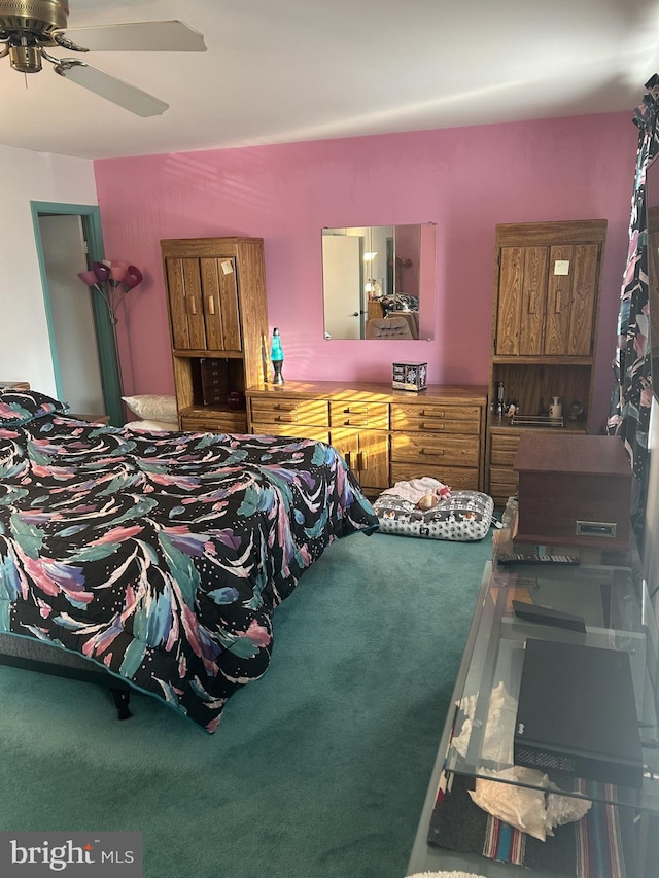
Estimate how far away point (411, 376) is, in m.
4.48
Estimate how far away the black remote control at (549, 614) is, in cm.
181.0
